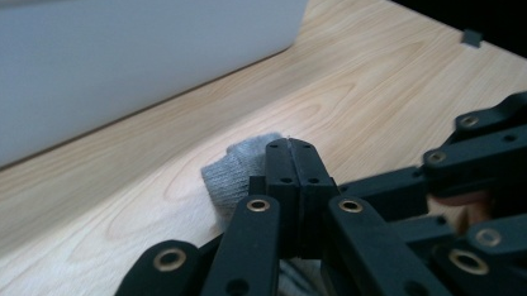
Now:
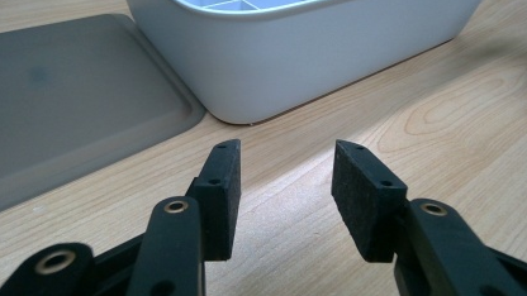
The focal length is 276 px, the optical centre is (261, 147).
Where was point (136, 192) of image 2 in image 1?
out of view
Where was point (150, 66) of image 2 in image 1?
out of view
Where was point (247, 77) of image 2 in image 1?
out of view
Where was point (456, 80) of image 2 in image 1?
[267, 107]
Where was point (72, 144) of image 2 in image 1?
out of view
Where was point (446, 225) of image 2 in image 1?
on the gripper
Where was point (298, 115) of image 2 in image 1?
[4, 181]
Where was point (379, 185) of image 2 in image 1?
on the gripper
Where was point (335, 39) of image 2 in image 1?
[9, 73]
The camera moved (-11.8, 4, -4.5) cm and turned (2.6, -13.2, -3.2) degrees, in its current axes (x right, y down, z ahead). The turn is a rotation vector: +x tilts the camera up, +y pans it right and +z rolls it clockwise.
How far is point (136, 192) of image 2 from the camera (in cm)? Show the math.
Same point in image 1: out of view, so can't triangulate
Depth by eye ≈ 15.4 cm
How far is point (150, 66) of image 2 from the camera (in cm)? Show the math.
Same point in image 1: out of view, so can't triangulate
Depth by eye ≈ 24.3 cm
